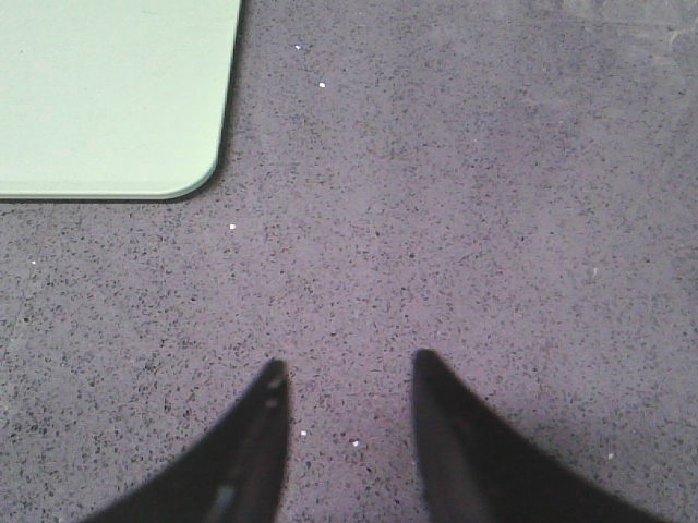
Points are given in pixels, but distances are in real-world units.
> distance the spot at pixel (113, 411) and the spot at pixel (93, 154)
That's roughly 0.185 meters.
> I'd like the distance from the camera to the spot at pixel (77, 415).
0.288 meters or so.
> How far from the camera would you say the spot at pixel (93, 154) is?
The spot at pixel (93, 154) sits about 0.378 meters away.
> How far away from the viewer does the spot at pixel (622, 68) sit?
The camera is 0.432 meters from the spot at pixel (622, 68).
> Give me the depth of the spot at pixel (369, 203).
Maybe 0.362 meters.
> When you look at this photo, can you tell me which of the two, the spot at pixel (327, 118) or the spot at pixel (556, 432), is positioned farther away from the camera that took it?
I'd go with the spot at pixel (327, 118).
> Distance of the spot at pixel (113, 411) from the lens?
Its depth is about 0.289 meters.
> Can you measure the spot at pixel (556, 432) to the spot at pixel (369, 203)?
Straight line: 0.177 meters.
